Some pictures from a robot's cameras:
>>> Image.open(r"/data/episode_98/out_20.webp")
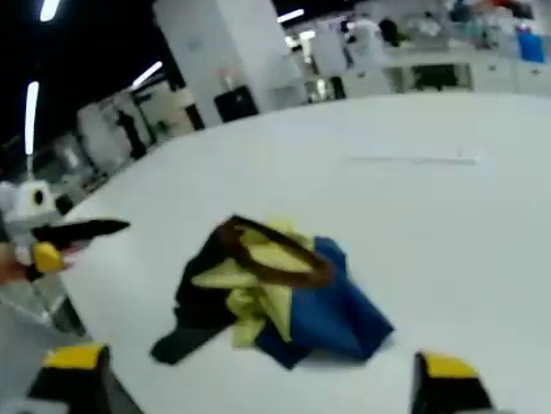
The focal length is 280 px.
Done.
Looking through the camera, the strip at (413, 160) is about 19.3 inches away.
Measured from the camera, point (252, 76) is 106.4 inches away.
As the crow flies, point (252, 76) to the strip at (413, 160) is 103.0 inches.
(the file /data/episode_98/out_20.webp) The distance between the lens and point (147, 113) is 219.8 inches.
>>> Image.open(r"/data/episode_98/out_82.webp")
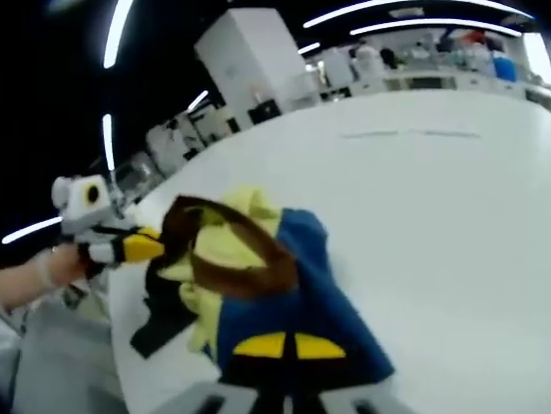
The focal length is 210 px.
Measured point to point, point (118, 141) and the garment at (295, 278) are 246.1 inches apart.
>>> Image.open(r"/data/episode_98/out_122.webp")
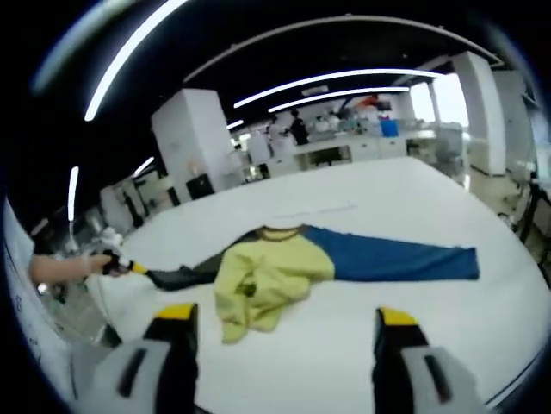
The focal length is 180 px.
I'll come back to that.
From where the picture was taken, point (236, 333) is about 9.9 inches away.
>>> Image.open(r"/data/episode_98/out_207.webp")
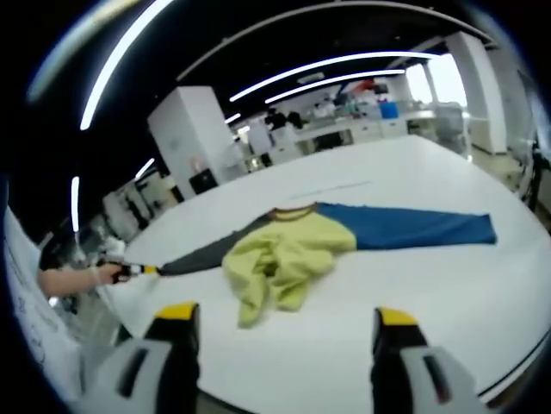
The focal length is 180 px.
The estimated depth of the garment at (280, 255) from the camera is 11.4 inches.
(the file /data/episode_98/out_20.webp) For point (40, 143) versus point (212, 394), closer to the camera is point (212, 394).
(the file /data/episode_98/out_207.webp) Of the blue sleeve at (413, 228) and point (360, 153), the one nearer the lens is the blue sleeve at (413, 228).
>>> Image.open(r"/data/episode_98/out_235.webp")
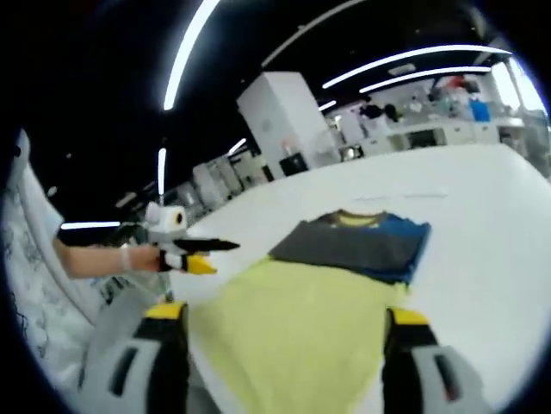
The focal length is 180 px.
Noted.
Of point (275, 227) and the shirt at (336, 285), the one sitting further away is point (275, 227).
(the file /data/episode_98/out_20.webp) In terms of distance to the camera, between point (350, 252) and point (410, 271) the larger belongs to point (350, 252).
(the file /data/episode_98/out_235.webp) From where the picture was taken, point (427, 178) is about 16.5 inches away.
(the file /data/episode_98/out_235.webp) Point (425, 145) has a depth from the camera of 83.7 inches.
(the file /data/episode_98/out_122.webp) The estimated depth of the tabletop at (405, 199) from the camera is 19.0 inches.
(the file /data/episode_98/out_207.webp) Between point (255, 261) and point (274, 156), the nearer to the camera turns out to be point (255, 261).
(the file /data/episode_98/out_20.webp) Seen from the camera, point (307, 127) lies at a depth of 35.8 inches.
